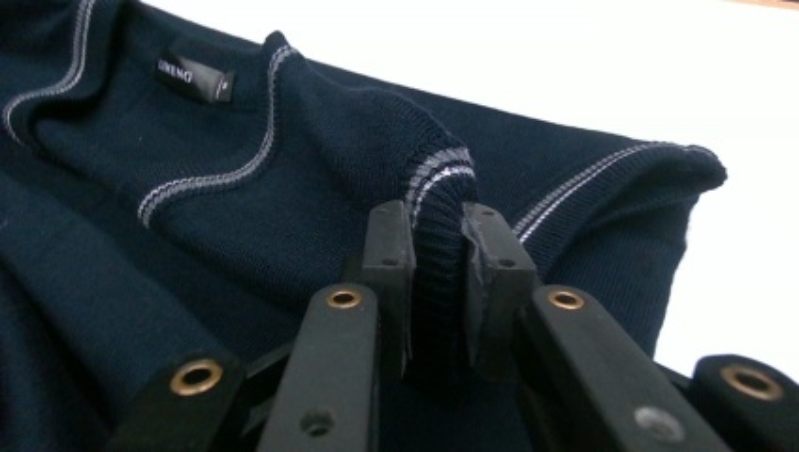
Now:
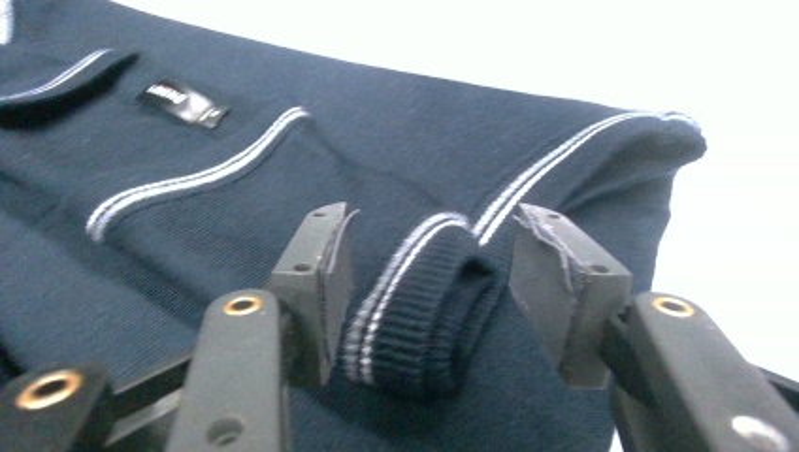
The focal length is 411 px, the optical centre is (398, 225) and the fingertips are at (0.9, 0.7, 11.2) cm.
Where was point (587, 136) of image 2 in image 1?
[611, 162]
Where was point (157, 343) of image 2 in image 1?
[200, 333]
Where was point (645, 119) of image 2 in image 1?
[667, 149]
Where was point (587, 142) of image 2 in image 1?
[611, 166]
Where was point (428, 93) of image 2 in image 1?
[459, 117]
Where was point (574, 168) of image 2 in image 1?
[598, 190]
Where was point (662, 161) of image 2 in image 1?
[682, 187]
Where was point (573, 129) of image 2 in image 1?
[598, 155]
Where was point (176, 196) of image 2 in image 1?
[218, 189]
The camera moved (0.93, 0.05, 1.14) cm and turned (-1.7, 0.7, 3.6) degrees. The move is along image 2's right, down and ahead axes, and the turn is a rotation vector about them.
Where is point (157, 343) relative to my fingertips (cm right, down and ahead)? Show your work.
Same point in image 1: (200, 333)
Lens distortion: small
Corrected for the turn = (200, 333) rotated by (1.7, -0.7, -3.6) degrees = (202, 333)
Shift in x = 202 - 157 = 45 px
Pixels from centre = 202 - 398 = -196 px
Depth = (focal length × move right - pixels from centre × move ahead) / shift = (411 × 0.93 - (-196) × 1.14) / 45 = (382.23 - (-223.44)) / 45 = 605.67 / 45 = 13.5 cm
Right of the camera = (x - centre x) × depth / focal length = (157 - 398) × 13.5 / 411 = -7.9 cm
Down from the camera = (y - centre y) × depth / focal length = (343 - 225) × 13.5 / 411 = 3.9 cm
From the fingertips = (right, down, depth) - fingertips = (-7.9, 3.9, 13.5) - (0.9, 0.7, 11.2) = (-8.8, 3.2, 2.3) cm
Between the fingers? no
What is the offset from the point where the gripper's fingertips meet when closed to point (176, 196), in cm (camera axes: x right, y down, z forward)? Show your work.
Same point in image 1: (218, 189)
Lens distortion: small
Corrected for the turn = (218, 189) rotated by (1.7, -0.7, -3.6) degrees = (209, 188)
Shift in x = 209 - 176 = 33 px
Pixels from centre = 209 - 398 = -189 px
Depth = (focal length × move right - pixels from centre × move ahead) / shift = (411 × 0.93 - (-189) × 1.14) / 33 = (382.23 - (-215.46)) / 33 = 597.69 / 33 = 18.1 cm
Right of the camera = (x - centre x) × depth / focal length = (176 - 398) × 18.1 / 411 = -9.8 cm
Down from the camera = (y - centre y) × depth / focal length = (196 - 225) × 18.1 / 411 = -1.3 cm
From the fingertips = (right, down, depth) - fingertips = (-9.8, -1.3, 18.1) - (0.9, 0.7, 11.2) = (-10.7, -2.0, 6.9) cm
Between the fingers? no
